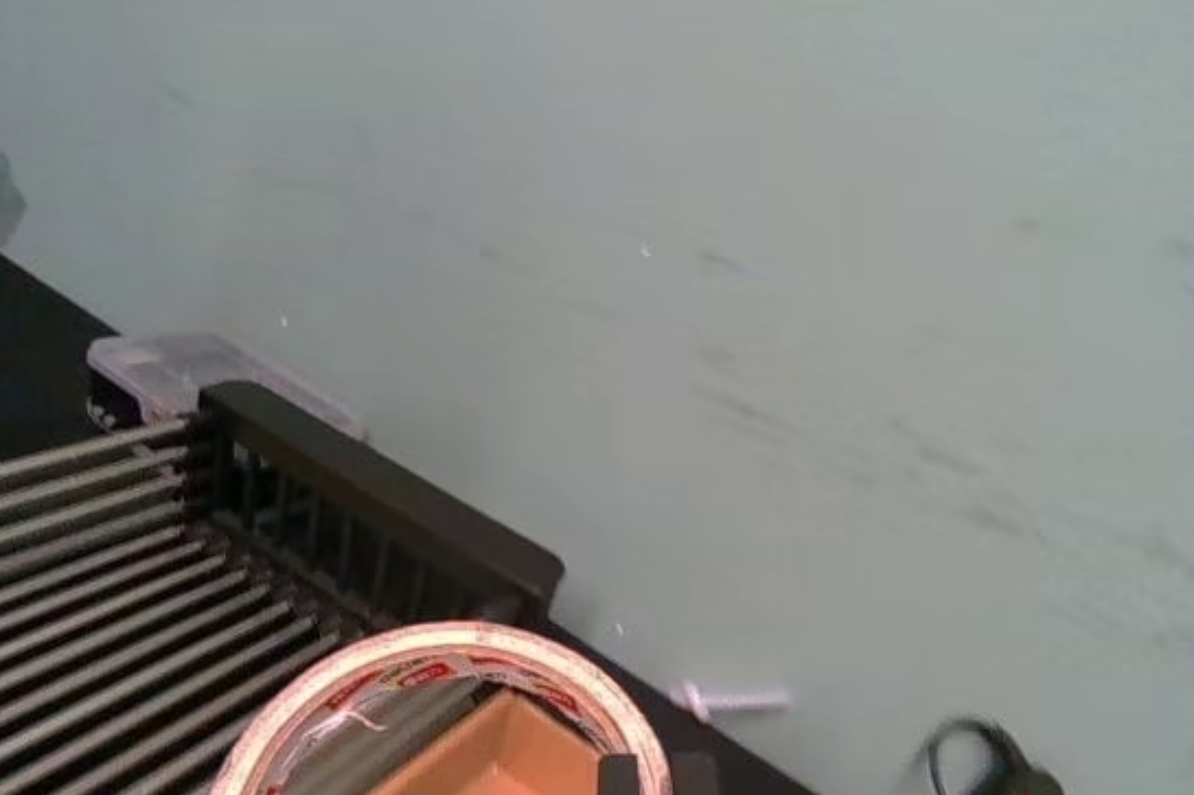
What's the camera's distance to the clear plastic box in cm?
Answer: 51.6
